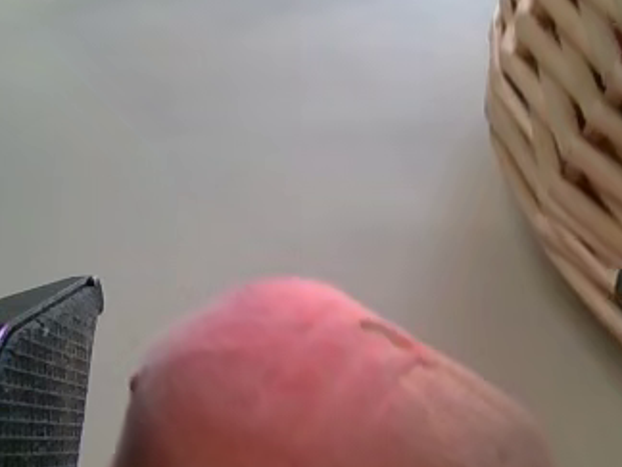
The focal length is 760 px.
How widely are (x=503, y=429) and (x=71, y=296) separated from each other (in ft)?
0.192

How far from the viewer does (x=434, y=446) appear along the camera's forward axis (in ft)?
0.301

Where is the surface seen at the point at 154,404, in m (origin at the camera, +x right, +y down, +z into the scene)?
(-0.020, 0.022, 0.097)

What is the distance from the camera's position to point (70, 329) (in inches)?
3.40

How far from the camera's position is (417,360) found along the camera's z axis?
0.332ft

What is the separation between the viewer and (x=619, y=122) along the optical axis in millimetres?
147

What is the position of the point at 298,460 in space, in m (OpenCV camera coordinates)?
(-0.001, 0.027, 0.089)

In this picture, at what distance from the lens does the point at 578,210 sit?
0.537ft

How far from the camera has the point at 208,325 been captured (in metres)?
0.103

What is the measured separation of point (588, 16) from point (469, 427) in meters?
0.092

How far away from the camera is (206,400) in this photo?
0.095 metres

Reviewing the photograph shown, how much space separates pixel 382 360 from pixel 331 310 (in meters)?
0.011

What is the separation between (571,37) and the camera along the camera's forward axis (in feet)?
0.510

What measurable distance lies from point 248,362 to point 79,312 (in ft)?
0.075

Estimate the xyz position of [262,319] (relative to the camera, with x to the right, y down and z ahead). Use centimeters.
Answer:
(-0.7, 1.2, 10.4)

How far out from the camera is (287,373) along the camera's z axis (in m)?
0.097
